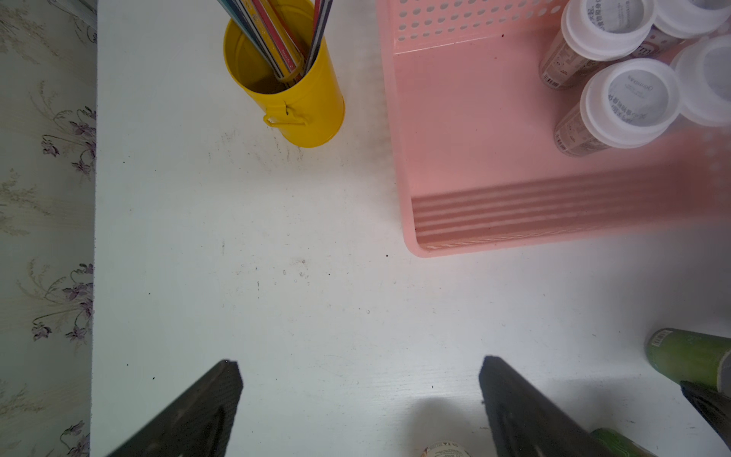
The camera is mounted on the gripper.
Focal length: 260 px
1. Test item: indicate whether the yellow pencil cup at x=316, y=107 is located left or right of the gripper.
left
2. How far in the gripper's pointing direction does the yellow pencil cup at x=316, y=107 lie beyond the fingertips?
21.6 cm
